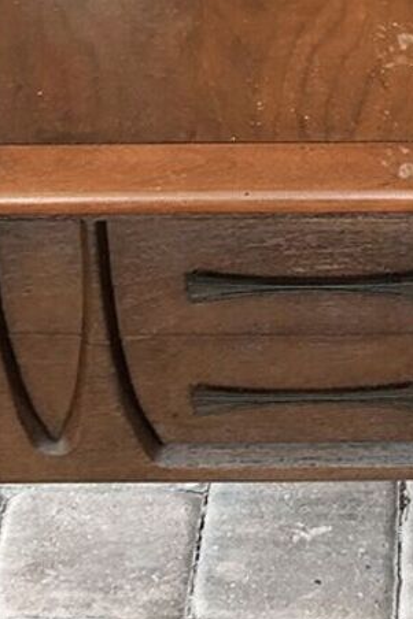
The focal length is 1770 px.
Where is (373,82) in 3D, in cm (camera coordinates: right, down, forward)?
(9, -13, 97)

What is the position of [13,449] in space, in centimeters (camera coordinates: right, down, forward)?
(-11, 8, 102)

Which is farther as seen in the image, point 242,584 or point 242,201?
point 242,584

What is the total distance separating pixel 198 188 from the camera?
89 cm

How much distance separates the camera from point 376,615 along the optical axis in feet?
4.28

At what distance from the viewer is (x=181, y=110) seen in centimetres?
96

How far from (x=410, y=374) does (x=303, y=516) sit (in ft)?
1.38

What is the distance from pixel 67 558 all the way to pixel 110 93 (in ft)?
1.65

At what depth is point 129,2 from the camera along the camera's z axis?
3.47ft

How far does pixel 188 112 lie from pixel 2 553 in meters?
0.54

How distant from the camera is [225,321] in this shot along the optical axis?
97 centimetres

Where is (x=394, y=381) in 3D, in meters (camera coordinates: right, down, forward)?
(0.11, 0.04, 0.99)

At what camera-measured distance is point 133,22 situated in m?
1.04

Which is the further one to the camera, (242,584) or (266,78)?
(242,584)

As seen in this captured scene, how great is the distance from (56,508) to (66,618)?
121 mm

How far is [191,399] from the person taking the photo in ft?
3.30

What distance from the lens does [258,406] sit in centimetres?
101

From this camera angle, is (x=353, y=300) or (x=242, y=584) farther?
(x=242, y=584)

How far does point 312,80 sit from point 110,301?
17 centimetres

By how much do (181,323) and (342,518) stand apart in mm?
462

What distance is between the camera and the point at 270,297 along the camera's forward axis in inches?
37.7
